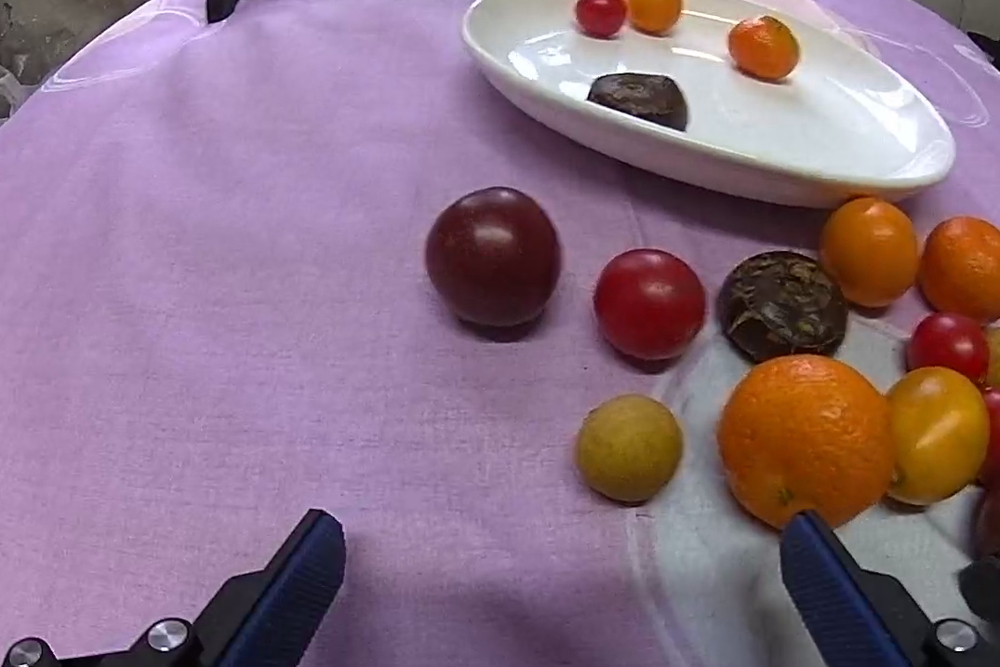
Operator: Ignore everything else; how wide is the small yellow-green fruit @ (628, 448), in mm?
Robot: ~24 mm
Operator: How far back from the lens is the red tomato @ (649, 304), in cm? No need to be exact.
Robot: ~15 cm
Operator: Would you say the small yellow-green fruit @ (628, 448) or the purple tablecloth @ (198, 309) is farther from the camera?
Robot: the purple tablecloth
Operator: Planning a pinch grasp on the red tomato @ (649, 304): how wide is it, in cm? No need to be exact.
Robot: ~3 cm
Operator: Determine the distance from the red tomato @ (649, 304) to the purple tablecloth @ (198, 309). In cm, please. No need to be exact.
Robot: ~14 cm
